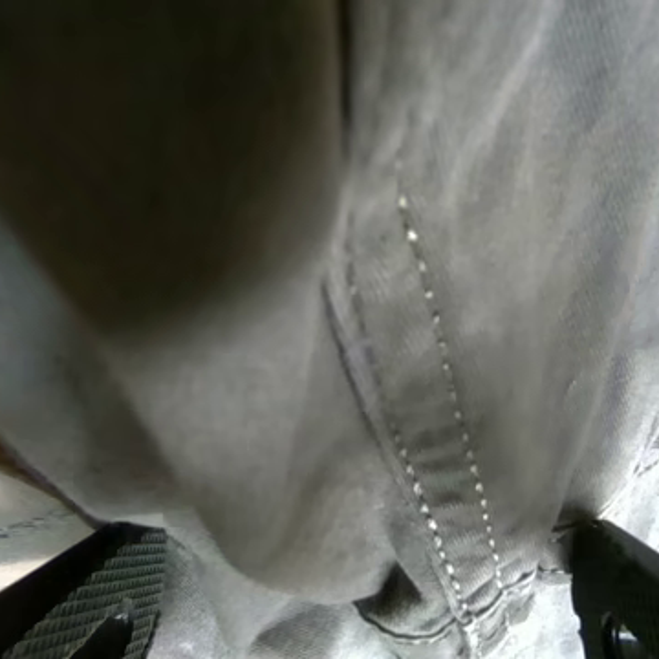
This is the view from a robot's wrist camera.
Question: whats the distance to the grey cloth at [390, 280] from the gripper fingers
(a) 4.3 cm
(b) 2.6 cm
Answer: a

